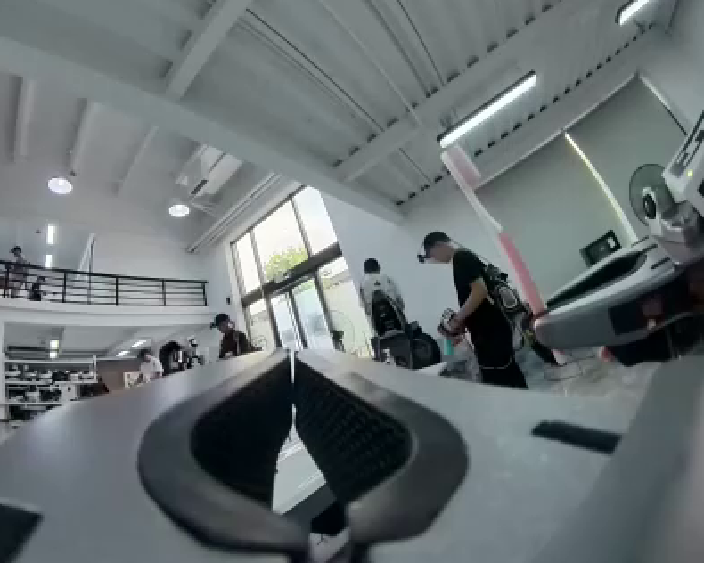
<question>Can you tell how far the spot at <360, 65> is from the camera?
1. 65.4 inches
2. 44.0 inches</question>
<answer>1. 65.4 inches</answer>
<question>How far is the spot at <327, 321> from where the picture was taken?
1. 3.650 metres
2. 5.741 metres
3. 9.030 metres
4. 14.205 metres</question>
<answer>2. 5.741 metres</answer>
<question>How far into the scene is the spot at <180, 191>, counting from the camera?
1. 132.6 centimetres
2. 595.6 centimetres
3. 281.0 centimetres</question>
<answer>2. 595.6 centimetres</answer>
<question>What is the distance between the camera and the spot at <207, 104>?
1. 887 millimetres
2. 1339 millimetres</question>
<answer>2. 1339 millimetres</answer>
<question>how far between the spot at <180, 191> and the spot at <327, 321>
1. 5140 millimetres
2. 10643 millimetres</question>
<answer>1. 5140 millimetres</answer>
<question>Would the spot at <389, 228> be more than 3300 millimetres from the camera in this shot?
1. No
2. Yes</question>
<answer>2. Yes</answer>
